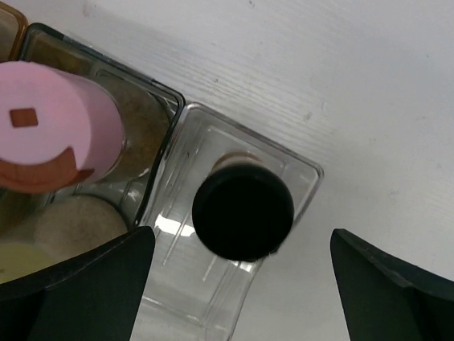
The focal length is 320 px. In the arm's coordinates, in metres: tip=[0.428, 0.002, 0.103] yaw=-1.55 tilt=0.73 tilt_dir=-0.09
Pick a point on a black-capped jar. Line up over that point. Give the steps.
Black-capped jar: pixel (241, 213)
Where the gripper would land: (242, 234)
Error right in the picture ≈ -0.002 m
Error up in the picture ≈ 0.016 m
Picture right, in the arm's axes = (cos(yaw), sin(yaw)) = (cos(-1.55), sin(-1.55)) = (0.021, -1.000)
Picture up, in the arm's axes = (-sin(yaw), cos(yaw)) = (1.000, 0.021)
Move = error right × picture right + error up × picture up = -0.002 × (0.021, -1.000) + 0.016 × (1.000, 0.021) = (0.016, 0.002) m
Goal = tip + move = (0.428, 0.002) + (0.016, 0.002) = (0.444, 0.004) m
Distance to move = √(0.016² + 0.002²) = 0.016 m
Lined up to begin with (within 0.02 m)? 0.016 < 0.02, so yes
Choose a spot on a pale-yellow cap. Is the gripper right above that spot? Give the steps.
Pale-yellow cap: pixel (16, 261)
Where the gripper would land: (242, 234)
Error right in the picture ≈ -0.100 m
Error up in the picture ≈ -0.009 m
Picture right, in the arm's axes = (cos(yaw), sin(yaw)) = (cos(-1.55), sin(-1.55)) = (0.021, -1.000)
Picture up, in the arm's axes = (-sin(yaw), cos(yaw)) = (1.000, 0.021)
Move = error right × picture right + error up × picture up = -0.100 × (0.021, -1.000) + (-0.009) × (1.000, 0.021) = (-0.011, 0.100) m
Goal = tip + move = (0.428, 0.002) + (-0.011, 0.100) = (0.417, 0.102) m
Distance to move = √((-0.011)² + 0.100²) = 0.101 m
Lined up (within 0.02 m)? 0.101 ≥ 0.02, so no
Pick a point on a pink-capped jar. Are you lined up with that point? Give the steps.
Pink-capped jar: pixel (48, 125)
Where the gripper would land: (242, 234)
Error right in the picture ≈ -0.070 m
Error up in the picture ≈ 0.048 m
Picture right, in the arm's axes = (cos(yaw), sin(yaw)) = (cos(-1.55), sin(-1.55)) = (0.021, -1.000)
Picture up, in the arm's axes = (-sin(yaw), cos(yaw)) = (1.000, 0.021)
Move = error right × picture right + error up × picture up = -0.070 × (0.021, -1.000) + 0.048 × (1.000, 0.021) = (0.047, 0.071) m
Goal = tip + move = (0.428, 0.002) + (0.047, 0.071) = (0.475, 0.073) m
Distance to move = √(0.047² + 0.071²) = 0.085 m
Lined up (within 0.02 m)? 0.085 ≥ 0.02, so no
